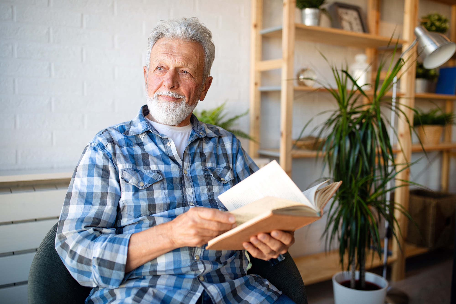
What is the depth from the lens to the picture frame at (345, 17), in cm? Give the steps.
Opposite edges: (329, 5), (366, 31)
Real size across the view ≈ 35.5 cm
Size in pixels = √((366 − 329)² + (31 − 5)²) = 45 px
Focal length ≈ 340 px
Depth = focal length × real size ÷ size in pixels = 340 × 35.5 ÷ 45 = 268.2 cm
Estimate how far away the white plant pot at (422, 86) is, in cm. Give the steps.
Opposite edges: (421, 78), (421, 92)
Real size across the view ≈ 12.7 cm
Size in pixels = 92 − 78 = 14 px
Depth = focal length × real size ÷ size in pixels = 340 × 12.7 ÷ 14 = 308.4 cm
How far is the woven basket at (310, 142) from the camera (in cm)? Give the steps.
Opposite edges: (292, 141), (323, 144)
Real size across the view ≈ 21.5 cm
Size in pixels = √((323 − 292)² + (144 − 141)²) = 31 px
Depth = focal length × real size ÷ size in pixels = 340 × 21.5 ÷ 31 = 235.8 cm
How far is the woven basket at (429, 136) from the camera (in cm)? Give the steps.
Opposite edges: (416, 128), (442, 128)
Real size across the view ≈ 22.8 cm
Size in pixels = 442 − 416 = 26 px
Depth = focal length × real size ÷ size in pixels = 340 × 22.8 ÷ 26 = 298.2 cm
